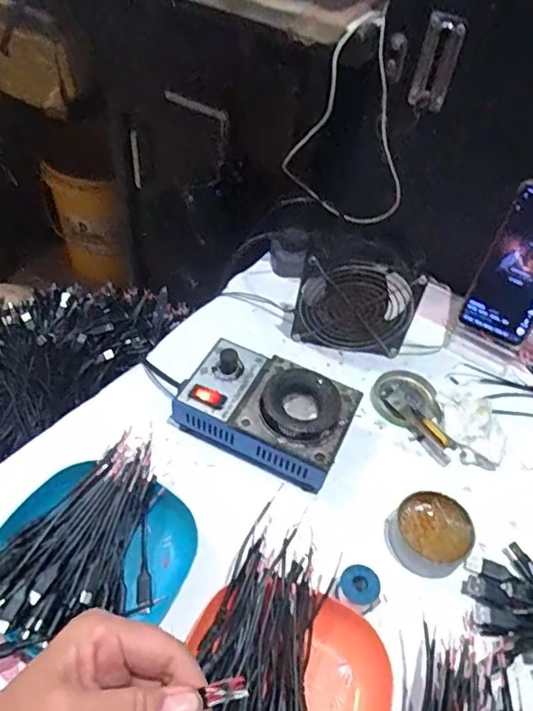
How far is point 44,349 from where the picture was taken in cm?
81.8

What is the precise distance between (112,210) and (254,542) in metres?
0.947

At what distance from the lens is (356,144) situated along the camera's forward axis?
23.73 inches

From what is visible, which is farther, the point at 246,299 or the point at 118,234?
the point at 118,234

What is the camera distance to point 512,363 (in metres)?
0.603

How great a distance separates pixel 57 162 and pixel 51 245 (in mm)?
305

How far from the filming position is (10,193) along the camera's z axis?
1.163 meters

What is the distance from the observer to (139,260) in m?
1.326

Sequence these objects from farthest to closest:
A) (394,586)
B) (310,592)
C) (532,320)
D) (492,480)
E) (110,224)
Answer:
1. (110,224)
2. (532,320)
3. (492,480)
4. (394,586)
5. (310,592)

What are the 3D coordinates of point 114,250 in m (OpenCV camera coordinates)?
(-0.352, -0.244, 1.285)

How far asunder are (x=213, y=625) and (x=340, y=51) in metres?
0.502

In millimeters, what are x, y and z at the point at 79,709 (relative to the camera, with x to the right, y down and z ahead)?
(-79, 150, 234)

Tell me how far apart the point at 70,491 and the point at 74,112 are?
73.5 cm

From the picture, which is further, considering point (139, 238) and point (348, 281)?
point (139, 238)

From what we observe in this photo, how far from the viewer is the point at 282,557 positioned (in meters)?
0.405

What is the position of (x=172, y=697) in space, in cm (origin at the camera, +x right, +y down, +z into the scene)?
(-4.3, 15.6, 25.3)

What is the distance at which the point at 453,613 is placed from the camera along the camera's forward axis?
1.388 ft

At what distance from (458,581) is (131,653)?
0.939 ft

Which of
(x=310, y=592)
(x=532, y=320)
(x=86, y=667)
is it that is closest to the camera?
(x=86, y=667)

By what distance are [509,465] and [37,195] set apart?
1.059 metres

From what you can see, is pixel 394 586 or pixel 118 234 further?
pixel 118 234

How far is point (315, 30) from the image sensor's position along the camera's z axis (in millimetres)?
523

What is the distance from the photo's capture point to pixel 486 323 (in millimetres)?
613
